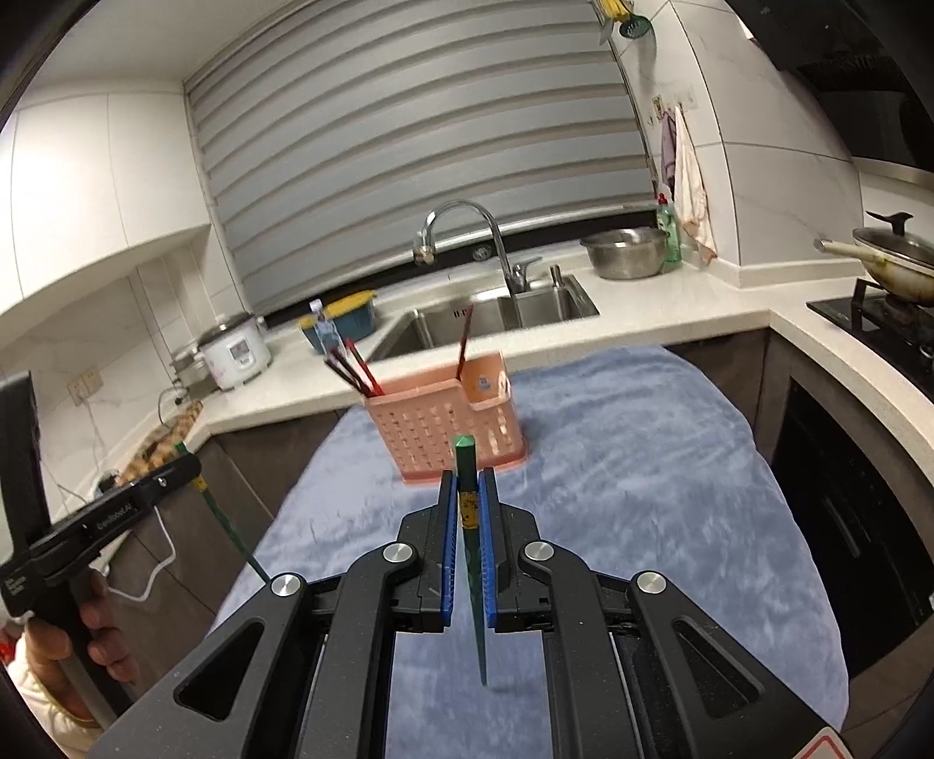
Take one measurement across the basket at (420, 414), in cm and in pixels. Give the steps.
True span ≈ 17.9 cm
Edges: (383, 439), (512, 405)
Span in the image = sqrt((512 - 383)^2 + (439 - 405)^2) = 133 px
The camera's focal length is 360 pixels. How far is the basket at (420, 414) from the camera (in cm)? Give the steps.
Distance = focal length * true span / span in the image = 360 * 17.9 / 133 = 48.5 cm
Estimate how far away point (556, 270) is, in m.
1.040
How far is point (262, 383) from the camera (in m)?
1.045
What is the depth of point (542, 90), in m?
0.868
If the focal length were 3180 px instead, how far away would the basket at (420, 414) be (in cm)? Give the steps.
Distance = focal length * true span / span in the image = 3180 * 17.9 / 133 = 428.0 cm
